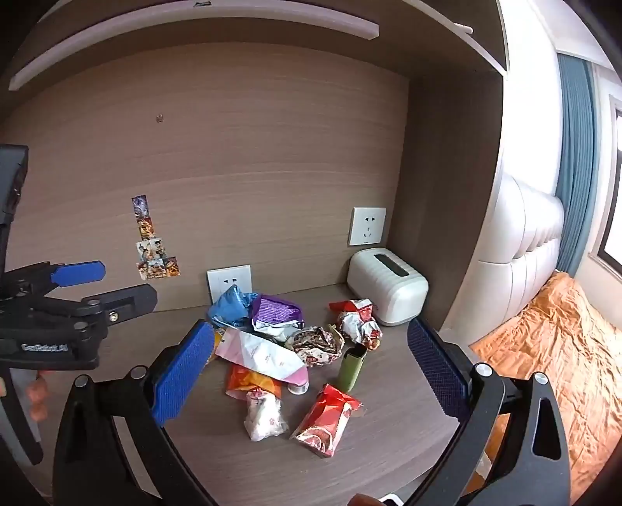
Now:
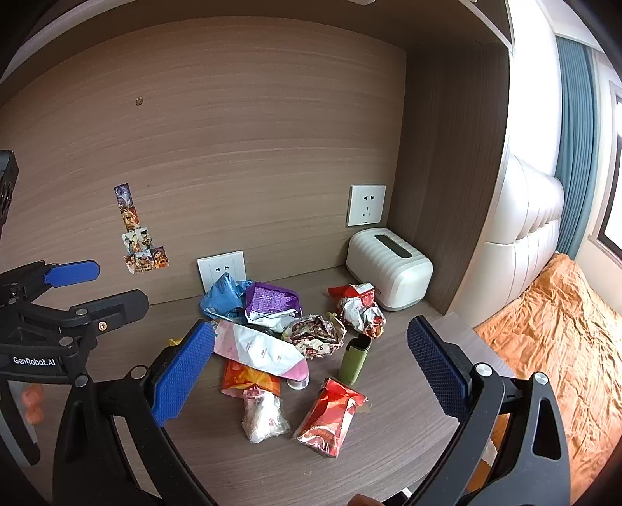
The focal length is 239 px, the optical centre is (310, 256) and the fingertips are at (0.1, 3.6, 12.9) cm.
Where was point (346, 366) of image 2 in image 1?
[343, 373]
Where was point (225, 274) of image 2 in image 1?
[233, 286]
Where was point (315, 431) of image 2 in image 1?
[313, 430]
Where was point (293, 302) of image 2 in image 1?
[296, 314]
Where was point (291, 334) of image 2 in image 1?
[293, 343]
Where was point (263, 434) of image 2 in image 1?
[264, 433]
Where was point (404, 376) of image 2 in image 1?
[397, 386]
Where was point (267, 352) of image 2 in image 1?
[271, 358]
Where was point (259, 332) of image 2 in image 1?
[264, 340]
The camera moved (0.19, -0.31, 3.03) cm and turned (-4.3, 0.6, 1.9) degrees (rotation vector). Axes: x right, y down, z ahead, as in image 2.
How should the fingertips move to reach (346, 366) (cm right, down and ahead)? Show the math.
In image 1: (343, 373)
Lens distortion: too large to triangulate
Depth by eye ≈ 27.5 cm
Right of the camera ≈ 4.5 cm
Down from the camera ≈ 13.8 cm
From the fingertips = (right, down, depth) − fingertips = (4.5, 13.8, 27.5) − (0.1, 3.6, 12.9) = (4.4, 10.2, 14.6) cm
Between the fingers? no
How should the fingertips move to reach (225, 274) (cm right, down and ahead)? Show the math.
In image 1: (233, 286)
Lens distortion: small
Without the rotation = (233, 286) rotated by (4.3, -0.6, -1.9) degrees = (232, 271)
Shift in x = 232 − 225 = 7 px, too small to triangulate
Depth by eye ≈ 35.5 cm
Right of the camera ≈ -13.2 cm
Down from the camera ≈ 2.8 cm
From the fingertips = (right, down, depth) − fingertips = (-13.2, 2.8, 35.5) − (0.1, 3.6, 12.9) = (-13.3, -0.8, 22.6) cm
Between the fingers? no
